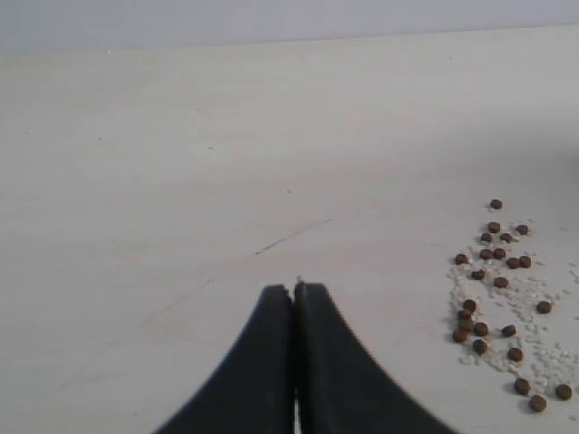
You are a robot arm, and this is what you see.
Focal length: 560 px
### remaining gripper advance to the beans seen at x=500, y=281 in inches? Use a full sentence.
Moving straight along its axis, the tool tip reaches the level of the beans seen at x=500, y=281 after 8.0 in.

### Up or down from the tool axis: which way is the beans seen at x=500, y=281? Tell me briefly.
Move the gripper down.

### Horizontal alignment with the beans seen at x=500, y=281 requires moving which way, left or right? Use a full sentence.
To line up with the beans seen at x=500, y=281, the gripper must shift right.

